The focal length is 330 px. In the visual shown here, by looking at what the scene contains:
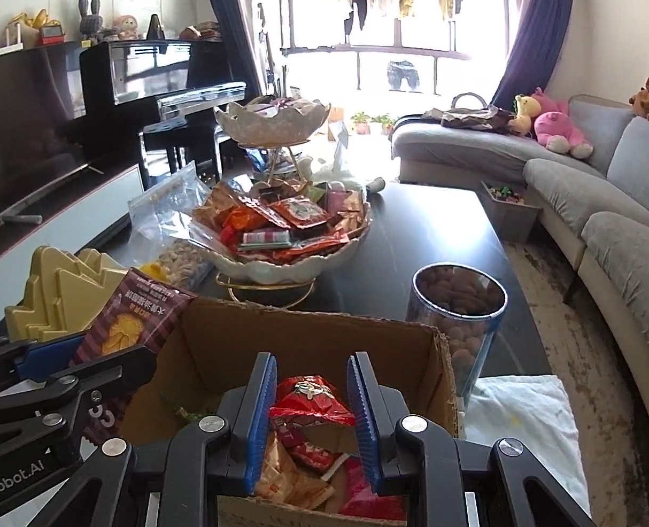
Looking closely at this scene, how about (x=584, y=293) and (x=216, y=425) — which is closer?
(x=216, y=425)

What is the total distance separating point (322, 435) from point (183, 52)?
2.476 metres

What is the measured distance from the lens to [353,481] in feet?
0.822

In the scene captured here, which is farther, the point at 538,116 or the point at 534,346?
the point at 538,116

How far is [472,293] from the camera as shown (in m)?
0.321

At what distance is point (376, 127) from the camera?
3529 millimetres

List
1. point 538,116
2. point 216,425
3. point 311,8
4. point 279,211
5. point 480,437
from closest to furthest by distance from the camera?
point 216,425, point 480,437, point 279,211, point 538,116, point 311,8

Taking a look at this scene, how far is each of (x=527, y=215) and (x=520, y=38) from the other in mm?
1593

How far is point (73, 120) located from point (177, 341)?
1870mm

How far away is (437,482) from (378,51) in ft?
13.927

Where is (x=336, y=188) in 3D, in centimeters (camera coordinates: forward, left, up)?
(56.8, -2.1, 13.1)

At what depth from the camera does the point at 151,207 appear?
478mm

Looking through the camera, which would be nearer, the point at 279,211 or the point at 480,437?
the point at 480,437

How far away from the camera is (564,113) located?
1766 mm

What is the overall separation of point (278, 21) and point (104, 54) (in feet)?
9.771

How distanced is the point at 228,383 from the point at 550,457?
1.212 ft

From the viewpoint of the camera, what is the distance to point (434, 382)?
0.223 m

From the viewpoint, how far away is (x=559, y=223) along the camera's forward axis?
1.136m

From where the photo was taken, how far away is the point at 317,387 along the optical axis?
0.356 feet

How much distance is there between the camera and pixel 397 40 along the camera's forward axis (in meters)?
3.213

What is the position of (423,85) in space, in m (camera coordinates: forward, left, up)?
(3.455, -1.208, 2.161)

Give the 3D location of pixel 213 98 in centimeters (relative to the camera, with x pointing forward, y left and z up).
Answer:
(181.3, 69.3, 104.8)

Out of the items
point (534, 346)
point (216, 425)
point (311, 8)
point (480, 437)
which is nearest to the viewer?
point (216, 425)
